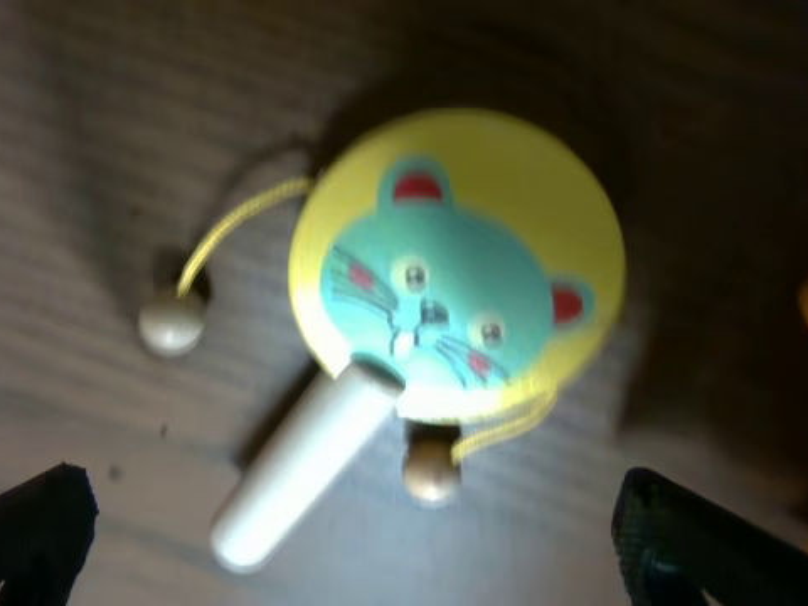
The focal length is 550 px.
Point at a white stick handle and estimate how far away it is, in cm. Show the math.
Location: (344, 409)
Edges: (271, 439), (327, 487)
Size in pixels = √((327 - 271)² + (487 - 439)²) = 74 px
Actual size ≈ 1.4 cm
Depth = focal length · actual size / size in pixels = 550 · 1.4 / 74 = 10.4 cm
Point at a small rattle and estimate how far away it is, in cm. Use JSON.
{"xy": [460, 258], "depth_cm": 8.0}
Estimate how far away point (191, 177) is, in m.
0.090
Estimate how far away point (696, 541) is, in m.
0.071
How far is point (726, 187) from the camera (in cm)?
7.7
